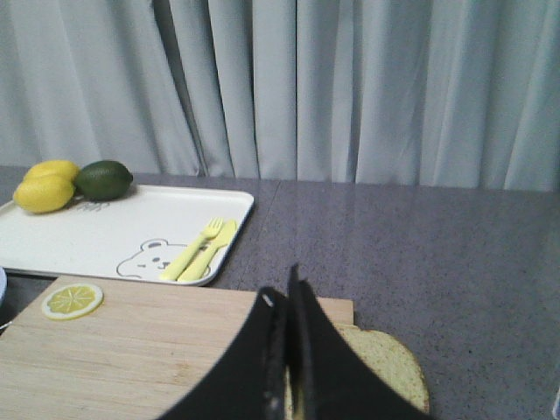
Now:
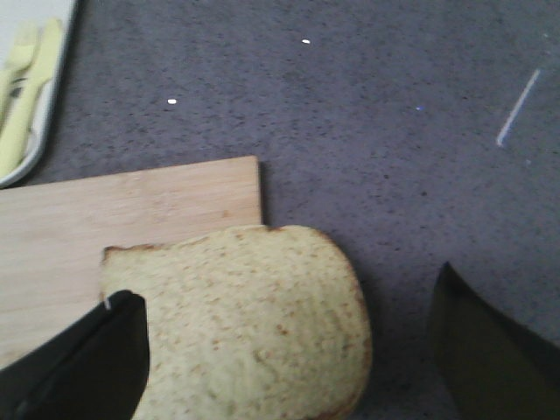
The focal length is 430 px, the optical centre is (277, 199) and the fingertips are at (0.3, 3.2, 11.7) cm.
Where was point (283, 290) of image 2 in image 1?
[369, 361]
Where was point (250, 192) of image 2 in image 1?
[347, 317]
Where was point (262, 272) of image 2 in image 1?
[356, 349]
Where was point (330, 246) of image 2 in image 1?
[402, 346]
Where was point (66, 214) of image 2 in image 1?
[228, 305]
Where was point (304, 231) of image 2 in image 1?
[384, 335]
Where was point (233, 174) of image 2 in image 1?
[337, 307]
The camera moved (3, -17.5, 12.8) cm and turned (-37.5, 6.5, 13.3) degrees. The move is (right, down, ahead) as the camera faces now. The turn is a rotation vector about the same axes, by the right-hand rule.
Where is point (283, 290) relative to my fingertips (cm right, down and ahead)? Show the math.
Match in image 1: (369, 361)
Lens distortion: small
With the camera's turn undone = (369, 361) rotated by (37.5, -6.5, -13.3) degrees = (318, 51)
Shift in y = 51 - 290 = -239 px
Pixels from centre = 51 - 199 = -148 px
Depth = (focal length · move down - pixels from centre · move ahead) / shift = (430 · (-17.5) - (-148) · 12.8) / (-239) = (-7525 - (-1894.4)) / (-239) = -5630.6 / (-239) = 23.6 cm
Right of the camera = (x - centre x) · depth / focal length = (283 - 277) · 23.6 / 430 = 0.3 cm
Down from the camera = (y - centre y) · depth / focal length = (290 - 199) · 23.6 / 430 = 5.0 cm
Offset = (right, down, depth) - fingertips = (0.3, 5.0, 23.6) - (0.3, 3.2, 11.7) = (0.0, 1.8, 11.9) cm
Between the fingers? no
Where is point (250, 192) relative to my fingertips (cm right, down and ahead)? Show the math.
Match in image 1: (347, 317)
Lens distortion: small
With the camera's turn undone = (347, 317) rotated by (37.5, -6.5, -13.3) degrees = (290, 12)
Shift in y = 12 - 192 = -180 px
Pixels from centre = 12 - 199 = -187 px
Depth = (focal length · move down - pixels from centre · move ahead) / shift = (430 · (-17.5) - (-187) · 12.8) / (-180) = (-7525 - (-2393.6)) / (-180) = -5131.4 / (-180) = 28.5 cm
Right of the camera = (x - centre x) · depth / focal length = (250 - 277) · 28.5 / 430 = -1.8 cm
Down from the camera = (y - centre y) · depth / focal length = (192 - 199) · 28.5 / 430 = -0.5 cm
Offset = (right, down, depth) - fingertips = (-1.8, -0.5, 28.5) - (0.3, 3.2, 11.7) = (-2.1, -3.7, 16.8) cm
Between the fingers? no
